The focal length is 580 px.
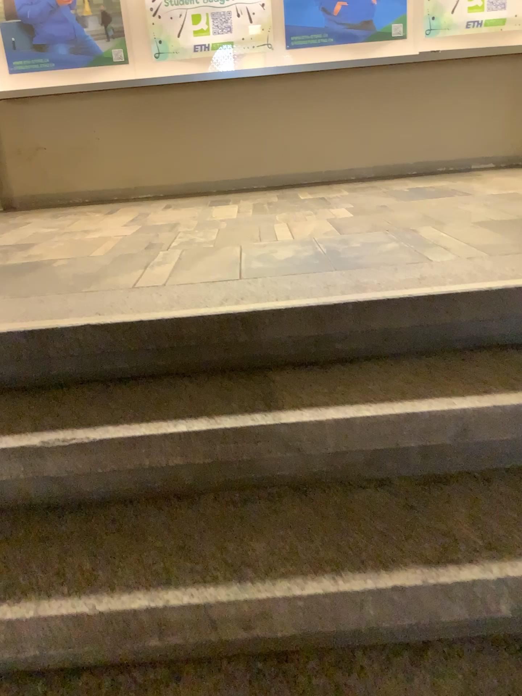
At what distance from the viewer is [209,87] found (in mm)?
4121

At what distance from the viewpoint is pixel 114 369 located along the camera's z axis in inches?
57.3

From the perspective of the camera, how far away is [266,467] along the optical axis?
1.25 metres

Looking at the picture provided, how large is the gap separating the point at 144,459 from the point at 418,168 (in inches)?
147

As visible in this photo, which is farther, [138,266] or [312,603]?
[138,266]

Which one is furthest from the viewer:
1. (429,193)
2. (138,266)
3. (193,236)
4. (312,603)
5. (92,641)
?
(429,193)

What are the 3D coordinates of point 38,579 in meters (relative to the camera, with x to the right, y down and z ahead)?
(-0.40, 0.43, 1.04)

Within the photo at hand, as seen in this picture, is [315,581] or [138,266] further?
[138,266]

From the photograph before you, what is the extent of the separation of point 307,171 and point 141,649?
3.77 meters

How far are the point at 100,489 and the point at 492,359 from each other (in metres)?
0.95

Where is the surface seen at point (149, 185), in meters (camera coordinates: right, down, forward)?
(-0.82, -1.16, 4.30)

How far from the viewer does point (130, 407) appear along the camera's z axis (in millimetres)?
1278

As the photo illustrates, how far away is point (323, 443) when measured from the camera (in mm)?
1176

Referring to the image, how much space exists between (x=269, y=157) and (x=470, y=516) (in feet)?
11.8

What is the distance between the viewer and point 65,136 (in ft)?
13.8

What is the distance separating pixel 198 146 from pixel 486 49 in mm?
2106

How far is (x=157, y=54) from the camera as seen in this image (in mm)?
4000

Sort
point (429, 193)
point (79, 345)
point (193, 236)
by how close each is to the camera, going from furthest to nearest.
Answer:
point (429, 193)
point (193, 236)
point (79, 345)

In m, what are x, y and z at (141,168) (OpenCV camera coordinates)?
(-0.88, -1.27, 4.28)

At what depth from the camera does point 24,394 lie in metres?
1.43

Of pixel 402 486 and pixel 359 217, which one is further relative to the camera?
pixel 359 217

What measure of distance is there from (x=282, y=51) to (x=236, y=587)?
3.89 meters

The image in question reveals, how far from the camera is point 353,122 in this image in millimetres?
4207
